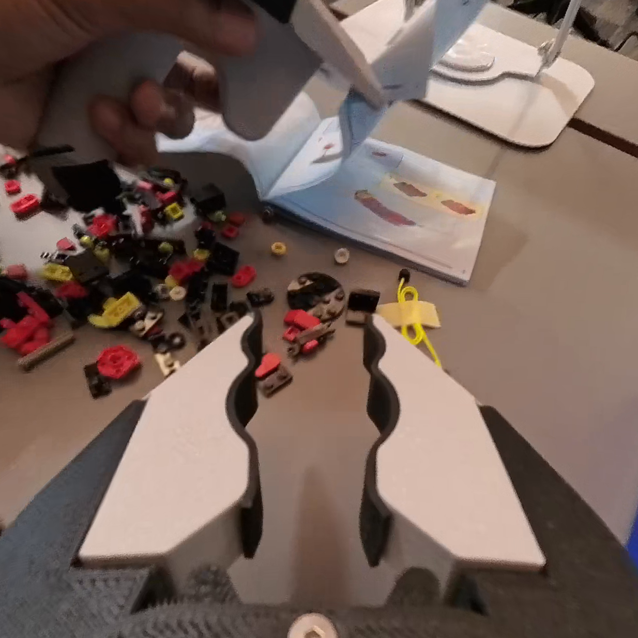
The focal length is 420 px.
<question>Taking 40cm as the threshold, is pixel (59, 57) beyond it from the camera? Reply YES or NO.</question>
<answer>NO</answer>
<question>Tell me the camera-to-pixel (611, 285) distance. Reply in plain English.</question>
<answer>Roughly 26.2cm.</answer>
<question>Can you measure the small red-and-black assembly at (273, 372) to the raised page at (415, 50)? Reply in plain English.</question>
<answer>Around 16.6cm.</answer>
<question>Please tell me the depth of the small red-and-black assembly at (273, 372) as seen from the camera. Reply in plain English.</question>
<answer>It's roughly 19.9cm from the lens.</answer>
